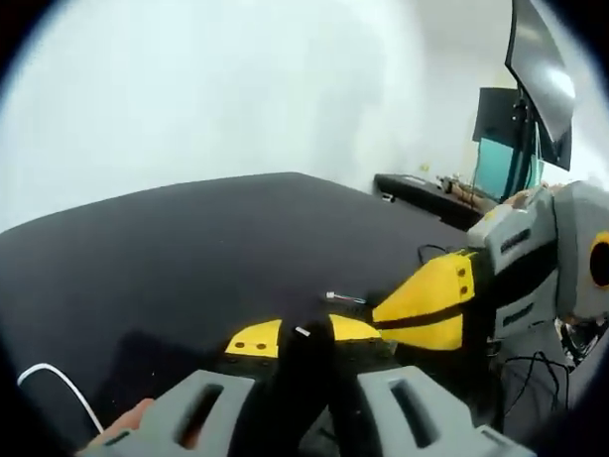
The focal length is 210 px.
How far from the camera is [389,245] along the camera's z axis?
0.260 meters

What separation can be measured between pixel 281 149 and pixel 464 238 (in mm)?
508

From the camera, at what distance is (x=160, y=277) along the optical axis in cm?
13.2

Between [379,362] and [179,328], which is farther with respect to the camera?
[179,328]

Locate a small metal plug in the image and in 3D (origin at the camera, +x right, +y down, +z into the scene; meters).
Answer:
(330,295), at (0.019, 0.048, 0.145)

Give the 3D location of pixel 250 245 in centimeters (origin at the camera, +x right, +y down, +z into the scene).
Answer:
(-5.4, 1.7, 20.5)

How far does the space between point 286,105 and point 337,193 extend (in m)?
0.275

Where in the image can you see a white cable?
(72,388)

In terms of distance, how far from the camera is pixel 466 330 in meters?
0.072

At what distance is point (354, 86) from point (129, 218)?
812 millimetres

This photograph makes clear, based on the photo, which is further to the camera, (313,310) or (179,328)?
(313,310)

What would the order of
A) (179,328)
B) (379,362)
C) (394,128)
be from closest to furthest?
(379,362), (179,328), (394,128)

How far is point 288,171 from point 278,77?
0.275 meters

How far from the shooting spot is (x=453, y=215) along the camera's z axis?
37.78 inches

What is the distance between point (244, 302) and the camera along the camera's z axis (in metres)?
0.133

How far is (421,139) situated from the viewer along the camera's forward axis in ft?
5.261

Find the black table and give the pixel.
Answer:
(184,249)

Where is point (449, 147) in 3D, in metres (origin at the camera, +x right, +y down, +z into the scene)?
(1.312, -0.738, 1.461)

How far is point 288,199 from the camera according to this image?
0.362 meters

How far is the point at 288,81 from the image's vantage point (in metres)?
0.448
